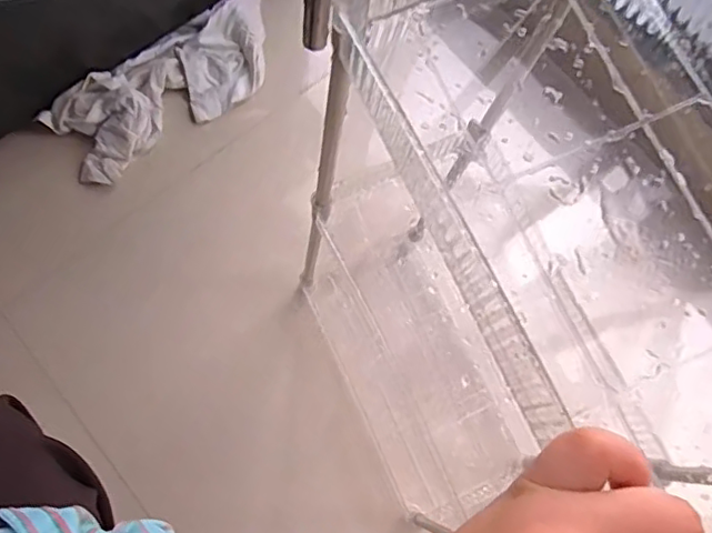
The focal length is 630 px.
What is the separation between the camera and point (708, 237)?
1.038 feet

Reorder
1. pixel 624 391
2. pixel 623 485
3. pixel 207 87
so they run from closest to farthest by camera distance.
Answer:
pixel 623 485
pixel 624 391
pixel 207 87

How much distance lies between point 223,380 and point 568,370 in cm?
56.3

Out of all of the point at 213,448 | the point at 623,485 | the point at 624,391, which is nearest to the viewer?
the point at 623,485

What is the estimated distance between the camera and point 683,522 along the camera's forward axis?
0.751 ft

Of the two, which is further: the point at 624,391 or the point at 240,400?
the point at 240,400

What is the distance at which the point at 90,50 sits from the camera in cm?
86.4

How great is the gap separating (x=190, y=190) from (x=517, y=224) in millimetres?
596

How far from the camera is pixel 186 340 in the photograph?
0.800 m

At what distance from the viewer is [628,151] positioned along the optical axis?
327 millimetres

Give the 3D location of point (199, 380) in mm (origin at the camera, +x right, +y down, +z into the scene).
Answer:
(-201, 145, 787)

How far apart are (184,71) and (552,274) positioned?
0.684 metres

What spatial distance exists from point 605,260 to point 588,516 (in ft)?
0.433

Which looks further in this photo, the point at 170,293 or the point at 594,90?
the point at 170,293

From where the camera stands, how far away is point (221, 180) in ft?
2.737

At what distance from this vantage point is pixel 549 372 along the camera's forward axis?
0.294m

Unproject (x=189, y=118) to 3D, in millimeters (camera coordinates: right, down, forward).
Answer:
(-226, -199, 849)

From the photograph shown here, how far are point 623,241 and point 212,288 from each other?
0.591 meters

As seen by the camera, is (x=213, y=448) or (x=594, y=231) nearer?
(x=594, y=231)

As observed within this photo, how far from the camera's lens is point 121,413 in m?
0.770

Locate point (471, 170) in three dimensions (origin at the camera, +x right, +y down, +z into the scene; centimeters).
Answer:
(5.5, -4.6, 31.3)

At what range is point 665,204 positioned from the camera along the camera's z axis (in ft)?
1.050

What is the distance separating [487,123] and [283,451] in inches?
21.82
